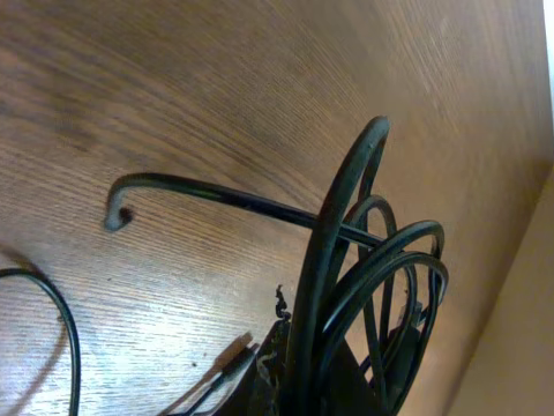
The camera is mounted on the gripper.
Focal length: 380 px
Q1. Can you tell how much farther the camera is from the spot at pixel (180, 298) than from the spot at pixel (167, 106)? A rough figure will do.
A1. 0.04 meters.

